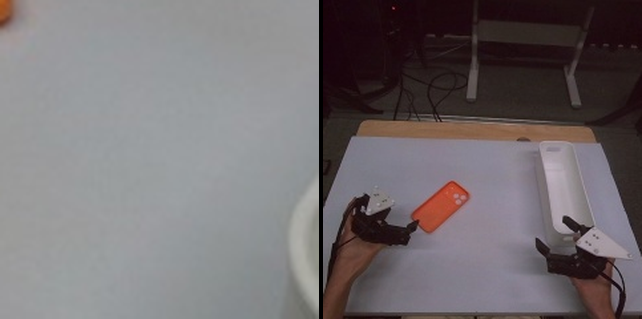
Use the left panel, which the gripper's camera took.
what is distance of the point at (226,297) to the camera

217 millimeters

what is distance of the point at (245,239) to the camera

236 millimeters

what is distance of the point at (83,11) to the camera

343 millimeters

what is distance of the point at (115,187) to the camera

250 millimeters

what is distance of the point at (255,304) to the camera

216 millimeters

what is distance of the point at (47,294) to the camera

212 millimeters

